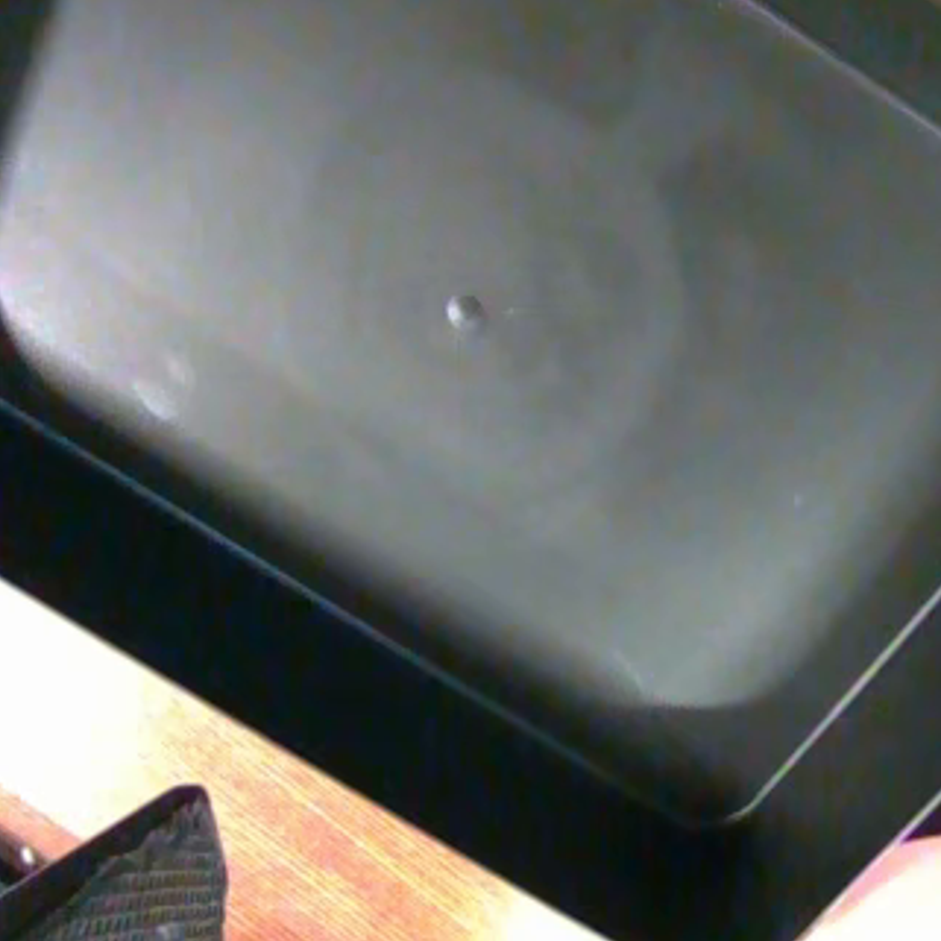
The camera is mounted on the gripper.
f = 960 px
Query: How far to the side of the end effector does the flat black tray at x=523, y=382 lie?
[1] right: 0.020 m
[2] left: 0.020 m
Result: 2
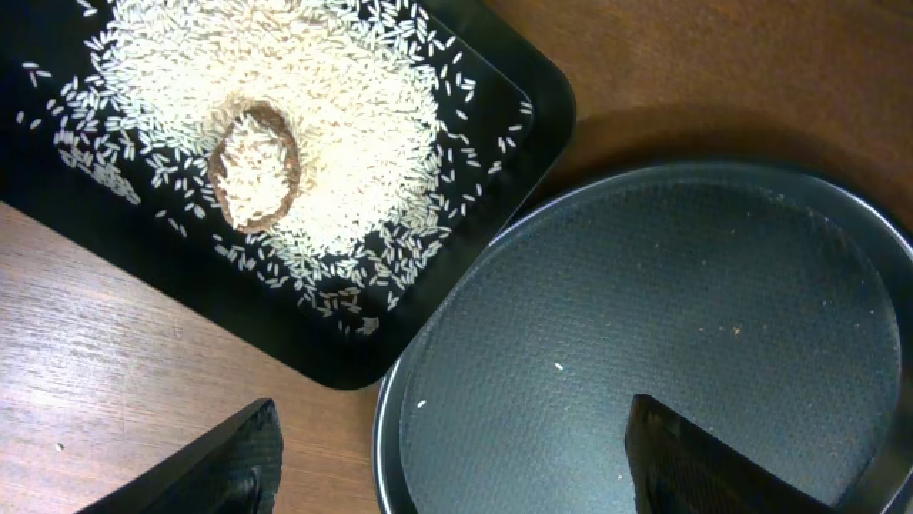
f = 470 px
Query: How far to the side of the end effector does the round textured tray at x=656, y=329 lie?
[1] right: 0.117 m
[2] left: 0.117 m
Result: 1
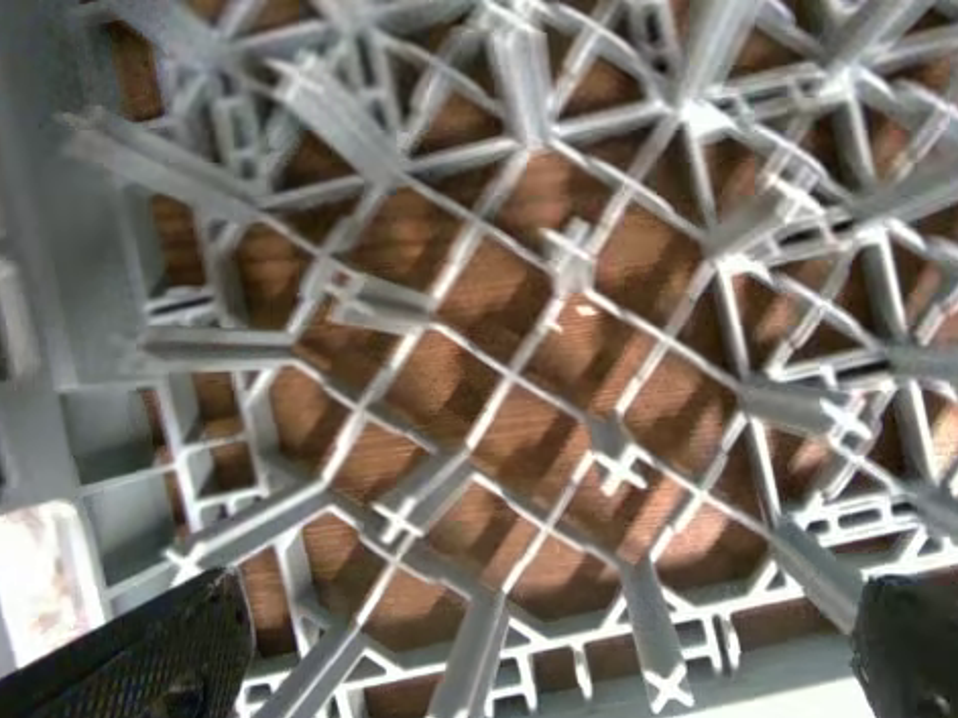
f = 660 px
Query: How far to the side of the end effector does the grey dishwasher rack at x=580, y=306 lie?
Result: right: 0.009 m
